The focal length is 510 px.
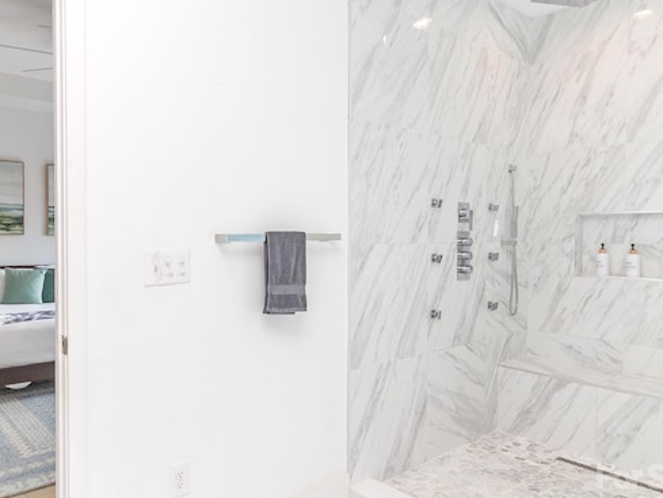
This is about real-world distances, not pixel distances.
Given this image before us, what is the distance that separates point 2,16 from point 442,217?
10.3ft

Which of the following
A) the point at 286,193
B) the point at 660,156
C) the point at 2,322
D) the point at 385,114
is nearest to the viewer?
the point at 286,193

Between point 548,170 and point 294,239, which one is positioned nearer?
point 294,239

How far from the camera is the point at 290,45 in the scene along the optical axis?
216 centimetres

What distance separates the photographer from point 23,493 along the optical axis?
246 cm

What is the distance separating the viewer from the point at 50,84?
4.82 meters

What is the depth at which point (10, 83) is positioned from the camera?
4.91 metres

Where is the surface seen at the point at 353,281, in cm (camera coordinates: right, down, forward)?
(10, 15, 242)

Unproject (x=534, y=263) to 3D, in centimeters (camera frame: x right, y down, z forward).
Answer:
(138, 10, 357)

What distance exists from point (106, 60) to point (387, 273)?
1.57 metres

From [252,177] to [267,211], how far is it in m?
0.15

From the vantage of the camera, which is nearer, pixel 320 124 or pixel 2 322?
pixel 320 124

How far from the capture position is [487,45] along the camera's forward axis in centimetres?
319

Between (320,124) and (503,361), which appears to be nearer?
(320,124)

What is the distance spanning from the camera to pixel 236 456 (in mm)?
2000

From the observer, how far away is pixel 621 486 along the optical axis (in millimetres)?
2604

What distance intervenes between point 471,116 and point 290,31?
4.52 ft

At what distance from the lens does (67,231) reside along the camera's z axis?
5.10 ft

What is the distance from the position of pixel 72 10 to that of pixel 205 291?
40.1 inches

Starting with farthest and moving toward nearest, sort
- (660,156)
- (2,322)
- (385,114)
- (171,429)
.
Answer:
(2,322), (660,156), (385,114), (171,429)

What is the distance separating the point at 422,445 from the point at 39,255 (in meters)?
4.99

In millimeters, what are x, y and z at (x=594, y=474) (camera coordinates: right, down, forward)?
(1367, 1175, 2739)

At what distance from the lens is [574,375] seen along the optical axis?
10.2 ft
